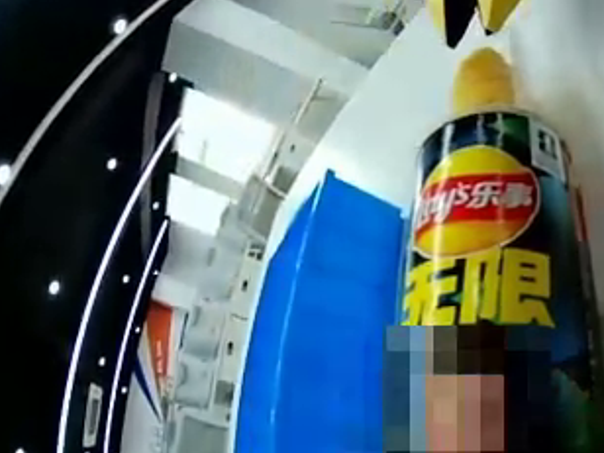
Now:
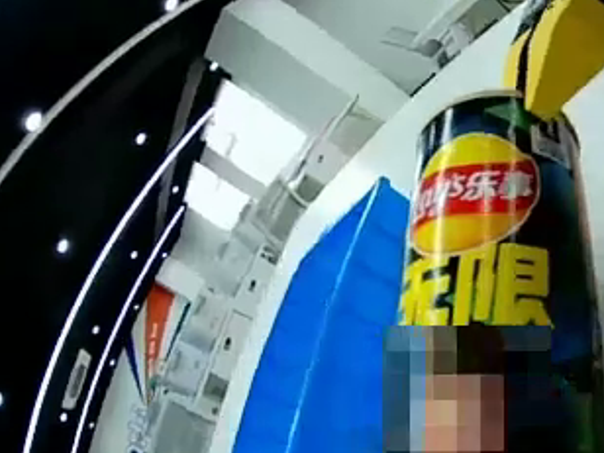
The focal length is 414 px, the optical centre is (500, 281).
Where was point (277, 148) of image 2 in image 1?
[248, 145]
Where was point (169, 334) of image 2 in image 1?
[174, 349]
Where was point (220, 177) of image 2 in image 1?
[197, 184]
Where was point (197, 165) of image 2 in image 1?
[173, 177]
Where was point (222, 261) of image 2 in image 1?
[212, 268]
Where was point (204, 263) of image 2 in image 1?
[195, 273]
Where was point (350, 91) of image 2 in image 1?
[311, 76]
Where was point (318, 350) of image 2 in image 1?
[283, 352]
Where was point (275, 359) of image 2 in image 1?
[259, 363]
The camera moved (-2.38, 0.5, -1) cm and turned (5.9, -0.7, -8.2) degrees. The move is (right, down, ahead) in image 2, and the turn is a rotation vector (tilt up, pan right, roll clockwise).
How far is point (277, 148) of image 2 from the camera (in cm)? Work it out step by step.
Same point in image 1: (248, 145)
Lens distortion: too large to triangulate
Depth by eye ~ 498.6 cm
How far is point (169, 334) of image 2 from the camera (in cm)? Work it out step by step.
Same point in image 1: (174, 349)
Lens distortion: too large to triangulate
Depth by eye ~ 519.3 cm
